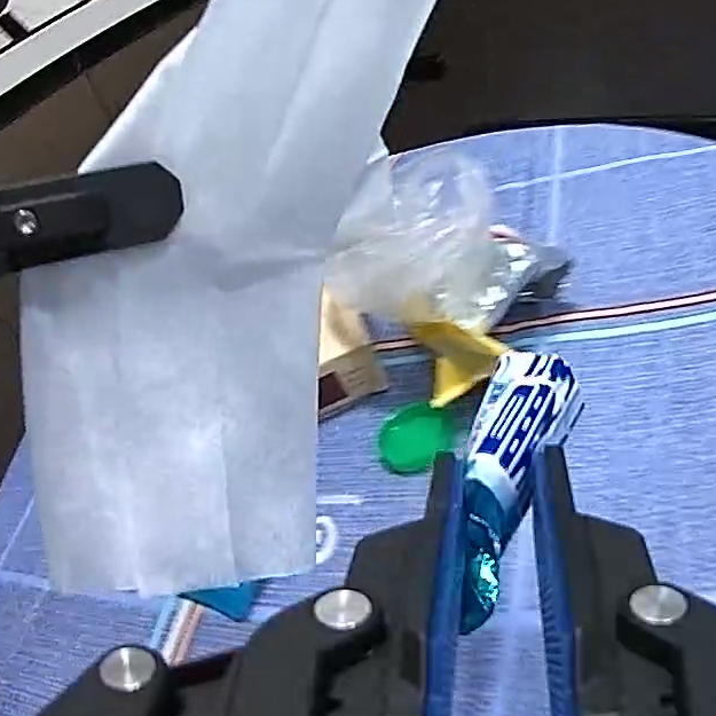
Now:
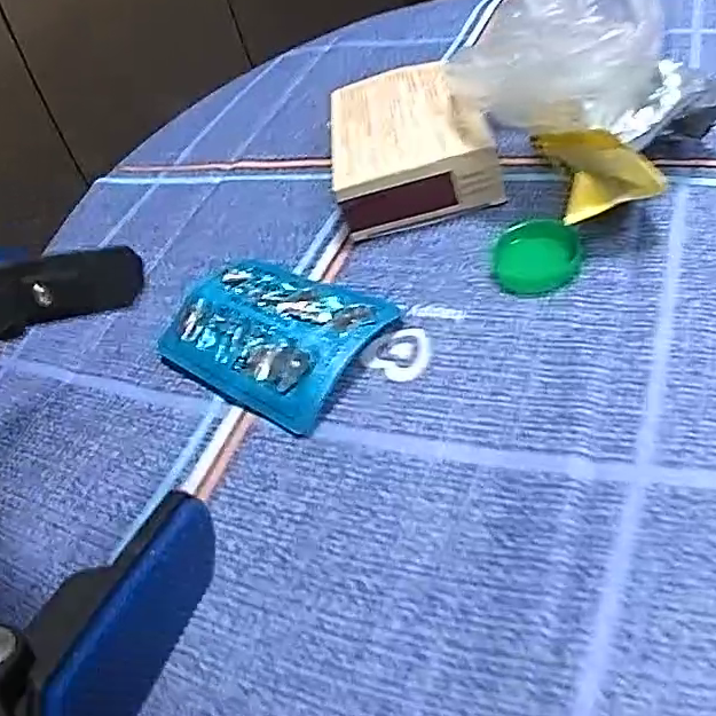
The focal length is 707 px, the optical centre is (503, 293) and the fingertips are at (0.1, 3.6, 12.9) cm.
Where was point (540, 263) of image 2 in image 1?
[418, 443]
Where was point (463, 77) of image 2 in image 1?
[333, 287]
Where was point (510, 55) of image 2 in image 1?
[363, 267]
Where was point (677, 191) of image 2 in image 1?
[536, 352]
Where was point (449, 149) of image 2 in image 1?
[331, 352]
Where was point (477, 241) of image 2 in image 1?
[367, 428]
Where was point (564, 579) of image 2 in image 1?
[457, 715]
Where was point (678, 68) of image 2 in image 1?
[521, 240]
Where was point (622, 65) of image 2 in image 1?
[462, 256]
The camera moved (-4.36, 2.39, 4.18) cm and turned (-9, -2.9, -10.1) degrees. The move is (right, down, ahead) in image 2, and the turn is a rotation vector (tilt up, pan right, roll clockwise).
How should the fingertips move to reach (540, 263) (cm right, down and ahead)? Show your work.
Match in image 1: (418, 443)
Lens distortion: small
Without the rotation = (418, 443) rotated by (9, 2.9, 10.1) degrees = (441, 316)
Parallax in x = 441 - 540 = -99 px
Pixels from centre = 441 - 503 = -62 px
Depth = (focal length * move right - pixels from centre * move ahead) / parallax = (707 * (-4.36) - (-62) * 4.18) / (-99) = (-3082.52 - (-259.16)) / (-99) = -2823.36 / (-99) = 28.5 cm
Right of the camera = (x - centre x) * depth / focal length = (540 - 503) * 28.5 / 707 = 1.5 cm
Down from the camera = (y - centre y) * depth / focal length = (263 - 293) * 28.5 / 707 = -1.2 cm
From the fingertips = (right, down, depth) - fingertips = (1.5, -1.2, 28.5) - (0.1, 3.6, 12.9) = (1.4, -4.8, 15.6) cm
Would the fingertips close on that exact spot? no
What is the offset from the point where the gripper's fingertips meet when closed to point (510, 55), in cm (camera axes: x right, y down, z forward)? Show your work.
Match in image 1: (363, 267)
Lens distortion: small
Without the rotation = (363, 267) rotated by (9, 2.9, 10.1) degrees = (414, 134)
Parallax in x = 414 - 510 = -96 px
Pixels from centre = 414 - 503 = -89 px
Depth = (focal length * move right - pixels from centre * move ahead) / parallax = (707 * (-4.36) - (-89) * 4.18) / (-96) = (-3082.52 - (-372.02)) / (-96) = -2710.5 / (-96) = 28.2 cm
Right of the camera ≈ 0.3 cm
Down from the camera ≈ -9.9 cm
From the fingertips = (right, down, depth) - fingertips = (0.3, -9.9, 28.2) - (0.1, 3.6, 12.9) = (0.2, -13.5, 15.3) cm
Would the fingertips close on that exact spot? no
